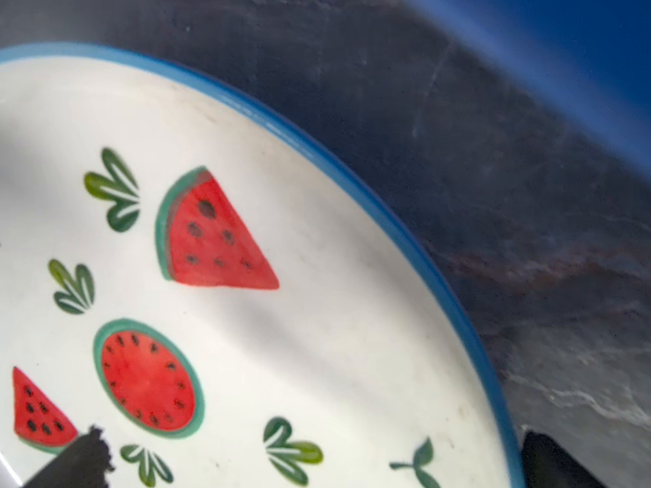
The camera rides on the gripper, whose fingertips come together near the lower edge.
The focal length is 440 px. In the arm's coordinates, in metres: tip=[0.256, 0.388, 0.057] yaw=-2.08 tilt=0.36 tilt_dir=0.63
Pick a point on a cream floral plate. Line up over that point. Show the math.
Cream floral plate: at (144, 269)
Spot straight below the gripper: (331, 393)
Error right in the picture ~ -0.055 m
Error up in the picture ~ 0.024 m
Picture right, in the arm's axes = (cos(yaw), sin(yaw)) = (cos(-2.08), sin(-2.08)) = (-0.487, -0.873)
Picture up, in the arm's axes = (-sin(yaw), cos(yaw)) = (0.873, -0.487)
Move = error right * picture right + error up * picture up = -0.055 * (-0.487, -0.873) + 0.024 * (0.873, -0.487) = (0.048, 0.036) m
Target = tip + move = (0.256, 0.388) + (0.048, 0.036) = (0.304, 0.424) m
Length of the move = sqrt(0.048**2 + 0.036**2) = 0.060 m
Lined up before moving (within 0.02 m)? 0.060 >= 0.02, so no
